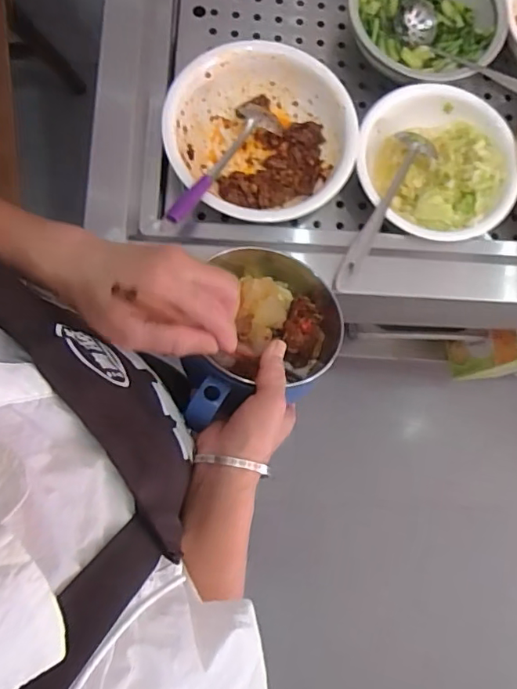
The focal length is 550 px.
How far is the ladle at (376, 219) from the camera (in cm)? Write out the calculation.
Endpoints: (433, 144), (333, 289)
Physical size ≈ 22.7 cm
Size in the image = sqrt((433 - 333)^2 + (289 - 144)^2) = 176 px
Depth = focal length * physical size / size in the image = 550 * 22.7 / 176 = 70.9 cm
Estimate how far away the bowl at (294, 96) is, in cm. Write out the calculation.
Endpoints: (161, 131), (358, 131)
Physical size ≈ 26.0 cm
Size in the image = 358 - 161 = 197 px
Depth = focal length * physical size / size in the image = 550 * 26.0 / 197 = 72.6 cm
